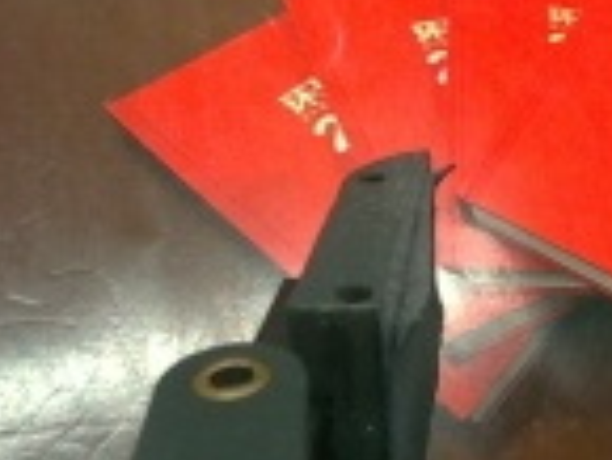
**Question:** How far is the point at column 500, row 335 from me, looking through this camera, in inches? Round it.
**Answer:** About 5 inches.

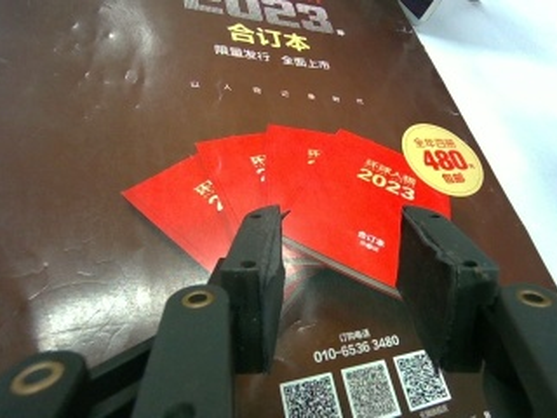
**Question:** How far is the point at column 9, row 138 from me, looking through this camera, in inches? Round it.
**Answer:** About 5 inches.

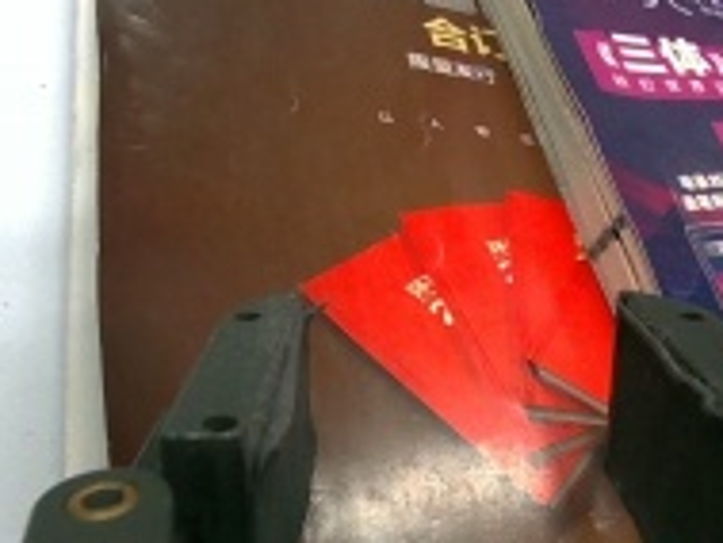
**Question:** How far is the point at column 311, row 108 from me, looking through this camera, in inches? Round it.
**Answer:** About 8 inches.

